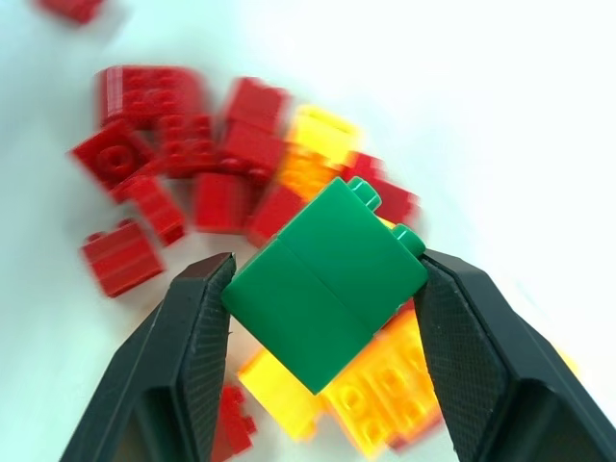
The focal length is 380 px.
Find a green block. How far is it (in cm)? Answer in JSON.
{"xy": [276, 298], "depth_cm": 8.8}
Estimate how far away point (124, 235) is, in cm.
15.4
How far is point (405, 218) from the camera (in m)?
0.177
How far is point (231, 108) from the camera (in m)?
0.168
